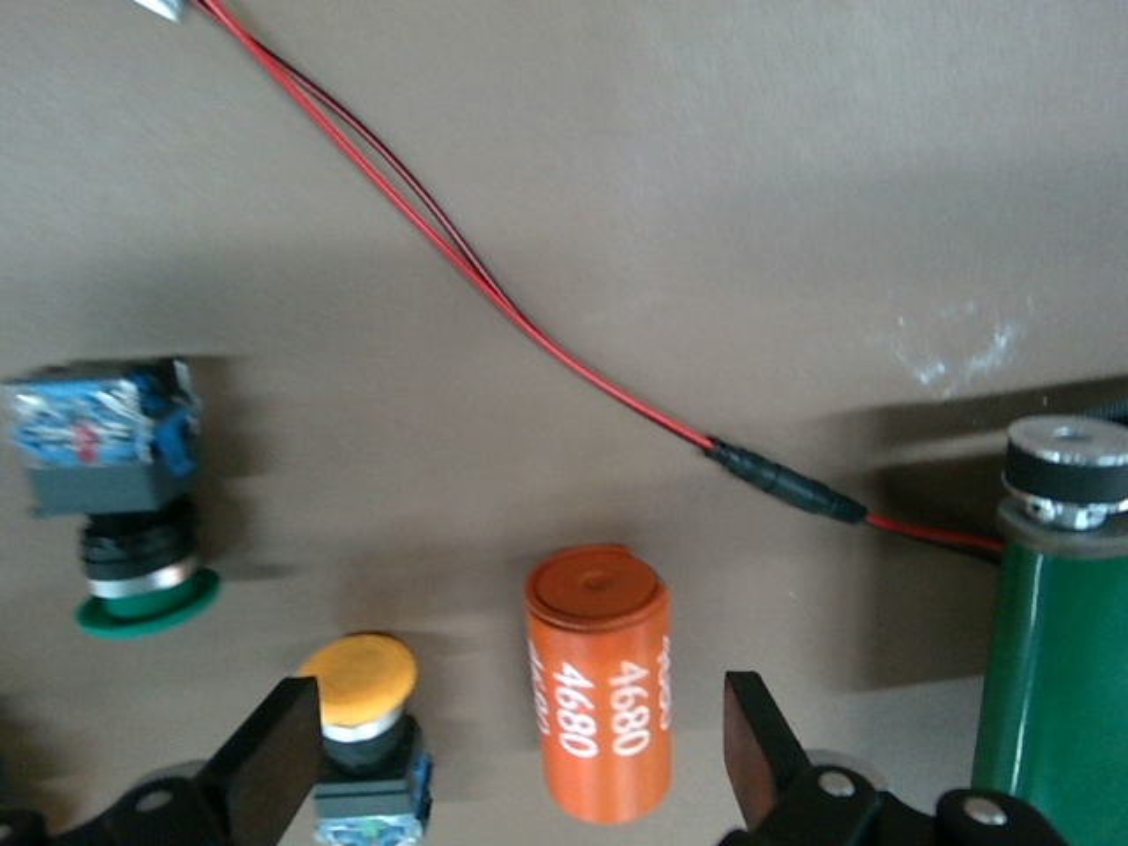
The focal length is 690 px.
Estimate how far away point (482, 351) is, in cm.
20.9
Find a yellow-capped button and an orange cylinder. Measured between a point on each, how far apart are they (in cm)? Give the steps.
Yellow-capped button: pixel (365, 674), depth ≈ 22.4 cm
Orange cylinder: pixel (596, 607), depth ≈ 20.4 cm
Difference across the image ≈ 8.0 cm
Depth difference = 22.4 - 20.4 = 2.0 cm
Straight-line distance = √(difference across the image² + depth difference²) = √(8.0² + 2.0²) = 8.2 cm
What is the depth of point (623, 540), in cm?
23.5
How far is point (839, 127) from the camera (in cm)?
19.3
